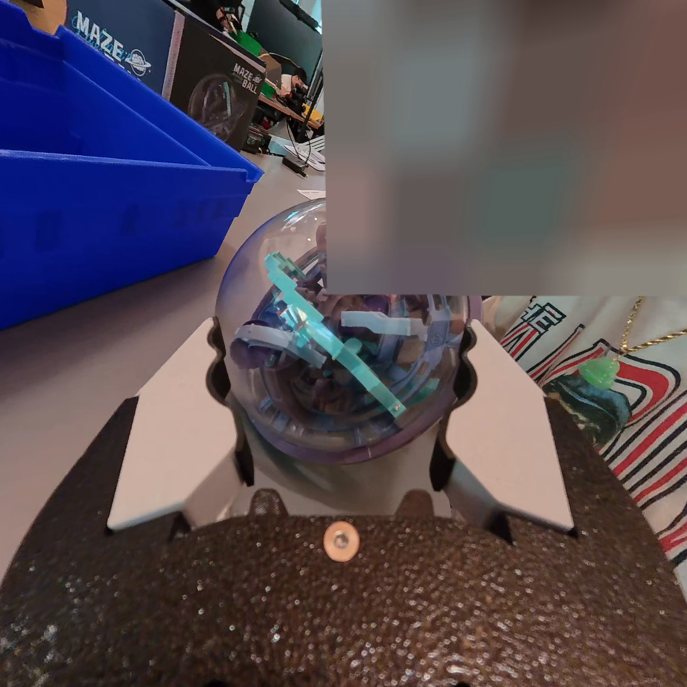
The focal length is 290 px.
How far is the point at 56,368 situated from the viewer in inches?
6.24

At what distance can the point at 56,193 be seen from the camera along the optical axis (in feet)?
0.420

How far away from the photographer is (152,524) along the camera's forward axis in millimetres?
56

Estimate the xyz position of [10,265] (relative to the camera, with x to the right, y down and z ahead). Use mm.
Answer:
(-155, -36, 135)

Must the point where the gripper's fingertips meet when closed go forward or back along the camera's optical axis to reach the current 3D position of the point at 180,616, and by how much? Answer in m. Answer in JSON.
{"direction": "back", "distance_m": 0.111}

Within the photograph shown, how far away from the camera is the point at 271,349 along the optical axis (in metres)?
0.133

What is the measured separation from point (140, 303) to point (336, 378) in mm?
181

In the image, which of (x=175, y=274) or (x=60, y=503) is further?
(x=175, y=274)

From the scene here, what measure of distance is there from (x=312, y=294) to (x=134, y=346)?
0.142 meters

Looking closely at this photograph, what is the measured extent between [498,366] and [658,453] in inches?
5.03

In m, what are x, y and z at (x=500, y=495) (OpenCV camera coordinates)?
(0.033, 0.032, 0.061)

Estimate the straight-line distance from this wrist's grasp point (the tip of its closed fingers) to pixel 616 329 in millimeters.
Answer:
176

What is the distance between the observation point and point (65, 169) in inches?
4.88

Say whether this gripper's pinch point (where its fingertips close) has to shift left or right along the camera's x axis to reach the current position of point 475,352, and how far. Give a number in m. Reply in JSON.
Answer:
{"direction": "right", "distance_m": 0.048}

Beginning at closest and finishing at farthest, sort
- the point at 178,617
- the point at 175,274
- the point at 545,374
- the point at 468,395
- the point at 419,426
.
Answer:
the point at 178,617 → the point at 468,395 → the point at 419,426 → the point at 175,274 → the point at 545,374

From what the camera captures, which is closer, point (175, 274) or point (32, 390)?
point (32, 390)

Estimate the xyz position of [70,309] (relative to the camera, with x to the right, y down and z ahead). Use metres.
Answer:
(-0.177, -0.022, 0.187)

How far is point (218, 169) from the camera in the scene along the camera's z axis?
8.43 inches

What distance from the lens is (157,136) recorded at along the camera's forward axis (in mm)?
280

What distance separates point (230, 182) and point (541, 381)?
0.340m

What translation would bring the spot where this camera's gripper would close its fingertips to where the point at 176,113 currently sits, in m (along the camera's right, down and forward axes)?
(-0.155, -0.200, 0.116)

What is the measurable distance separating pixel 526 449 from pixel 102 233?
0.226 meters

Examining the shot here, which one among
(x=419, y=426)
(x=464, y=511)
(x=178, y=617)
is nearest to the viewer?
(x=178, y=617)

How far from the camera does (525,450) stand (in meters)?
0.070

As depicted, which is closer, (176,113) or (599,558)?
(599,558)

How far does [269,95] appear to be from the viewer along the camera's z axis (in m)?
3.251

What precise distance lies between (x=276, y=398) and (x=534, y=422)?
0.340ft
